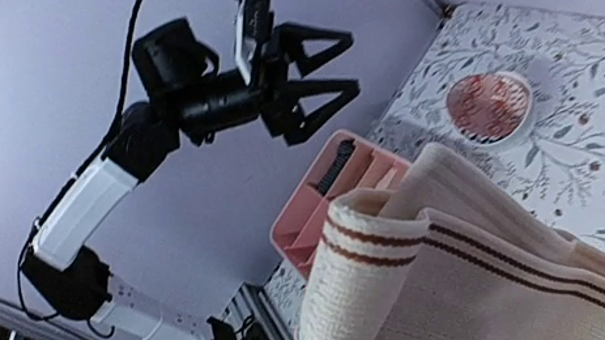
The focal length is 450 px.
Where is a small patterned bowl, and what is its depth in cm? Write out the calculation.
Position in the image: (488, 105)
Edges: (448, 110), (531, 110)
Apparent size = 531 - 448 = 83 px
Actual size ~ 11.6 cm
Distance from the camera = focal length * actual size / apparent size = 450 * 11.6 / 83 = 62.9 cm
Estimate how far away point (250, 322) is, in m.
0.820
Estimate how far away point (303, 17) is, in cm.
80.5
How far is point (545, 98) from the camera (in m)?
0.604
